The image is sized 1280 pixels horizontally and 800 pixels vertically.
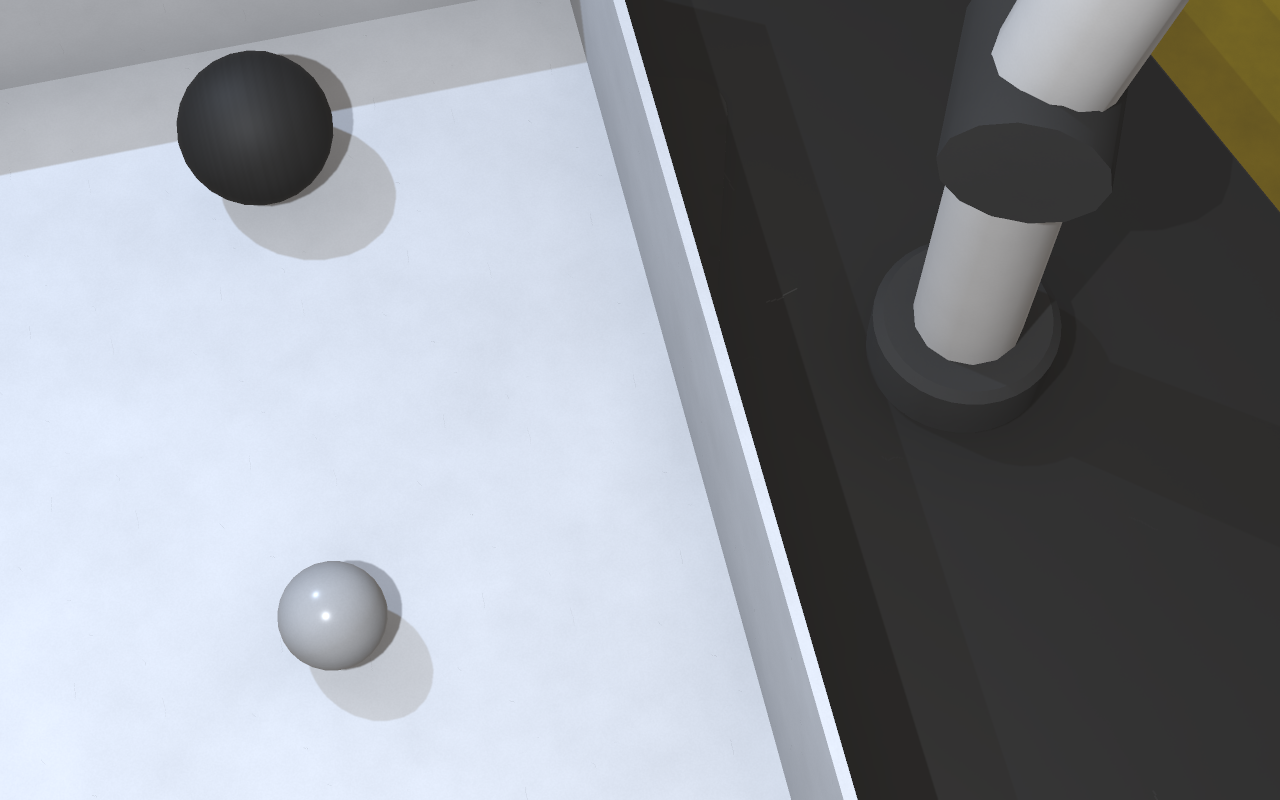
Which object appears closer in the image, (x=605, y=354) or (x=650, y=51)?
(x=605, y=354)

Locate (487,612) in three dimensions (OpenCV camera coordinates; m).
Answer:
(-0.062, 0.086, 0.833)

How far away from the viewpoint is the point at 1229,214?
3.025 feet

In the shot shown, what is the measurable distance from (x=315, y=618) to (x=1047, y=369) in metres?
0.314

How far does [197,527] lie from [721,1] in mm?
348

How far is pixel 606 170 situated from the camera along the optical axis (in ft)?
3.037

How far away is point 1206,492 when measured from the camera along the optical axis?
862 mm

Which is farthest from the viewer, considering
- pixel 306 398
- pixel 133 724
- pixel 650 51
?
pixel 650 51

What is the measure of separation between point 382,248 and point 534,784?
0.251 m

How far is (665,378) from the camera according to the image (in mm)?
880

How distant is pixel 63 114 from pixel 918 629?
448 mm

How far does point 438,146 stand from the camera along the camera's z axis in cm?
93.1

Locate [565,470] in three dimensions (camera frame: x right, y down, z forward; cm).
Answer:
(-3.1, 2.9, 86.1)

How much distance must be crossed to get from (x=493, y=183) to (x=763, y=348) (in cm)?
14.4

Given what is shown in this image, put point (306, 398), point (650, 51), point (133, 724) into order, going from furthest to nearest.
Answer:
point (650, 51) → point (306, 398) → point (133, 724)

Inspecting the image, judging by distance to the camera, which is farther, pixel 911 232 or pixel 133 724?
pixel 911 232

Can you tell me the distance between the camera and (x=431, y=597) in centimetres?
83.5

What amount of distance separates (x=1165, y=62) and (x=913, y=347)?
4.421ft

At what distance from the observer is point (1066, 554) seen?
849 millimetres

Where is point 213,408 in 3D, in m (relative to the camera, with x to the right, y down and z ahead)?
(-0.180, 0.004, 0.872)

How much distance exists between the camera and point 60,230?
0.910 meters

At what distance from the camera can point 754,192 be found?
0.925m
